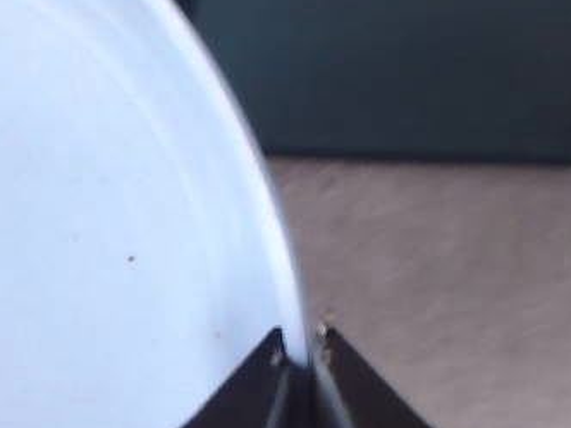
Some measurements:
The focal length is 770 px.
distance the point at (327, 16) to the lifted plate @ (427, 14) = 0.05 metres.
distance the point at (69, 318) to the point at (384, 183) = 0.23 metres.
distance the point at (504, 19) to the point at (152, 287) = 0.28 metres.
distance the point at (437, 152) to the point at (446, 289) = 0.07 metres.
